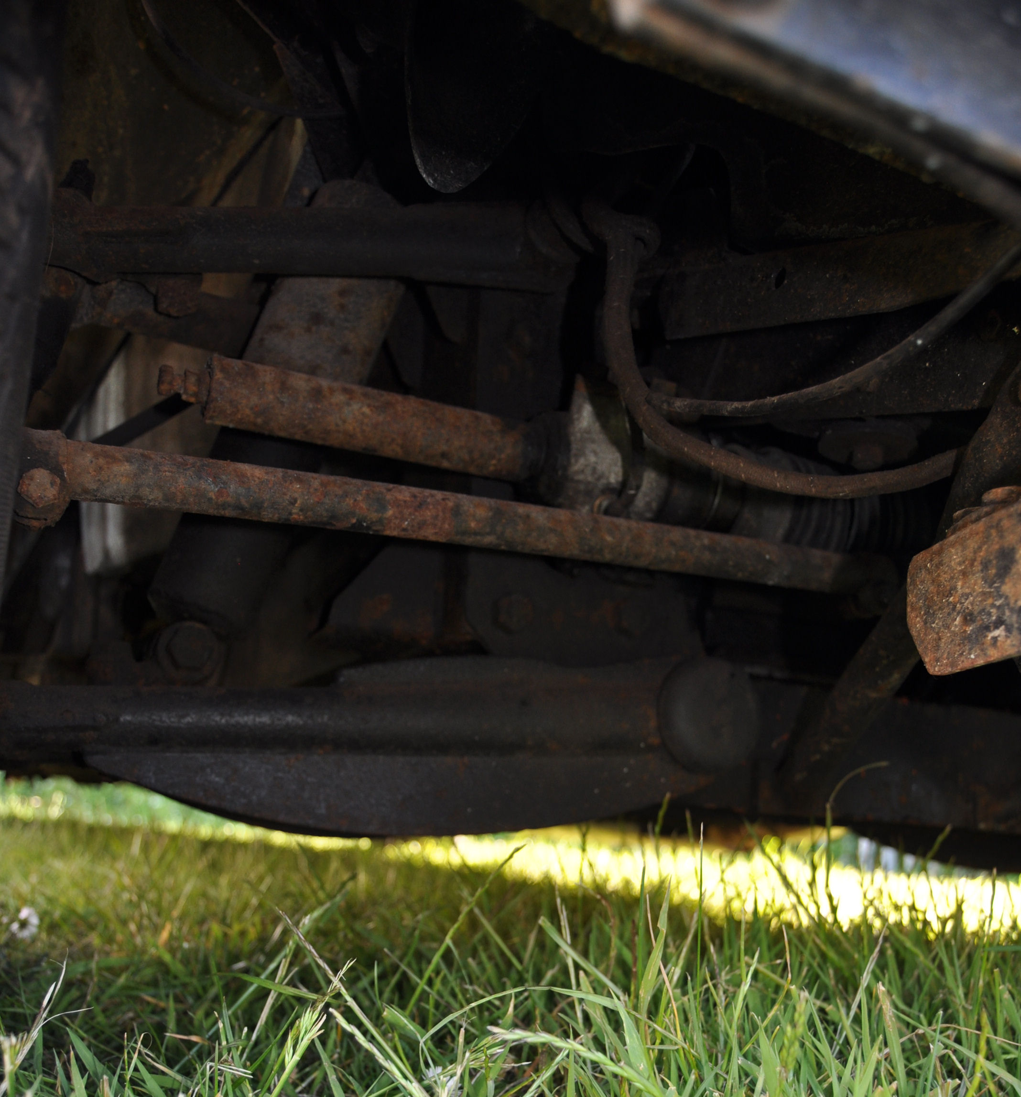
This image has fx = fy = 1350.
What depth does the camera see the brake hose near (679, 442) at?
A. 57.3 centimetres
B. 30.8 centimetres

A. 57.3 centimetres

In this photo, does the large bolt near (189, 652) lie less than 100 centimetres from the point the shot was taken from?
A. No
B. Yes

B. Yes

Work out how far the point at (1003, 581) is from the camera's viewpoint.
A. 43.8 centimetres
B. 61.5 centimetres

A. 43.8 centimetres

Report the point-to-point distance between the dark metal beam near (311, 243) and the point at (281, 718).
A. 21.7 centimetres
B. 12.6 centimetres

A. 21.7 centimetres

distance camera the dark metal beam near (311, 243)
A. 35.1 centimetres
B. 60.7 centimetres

B. 60.7 centimetres

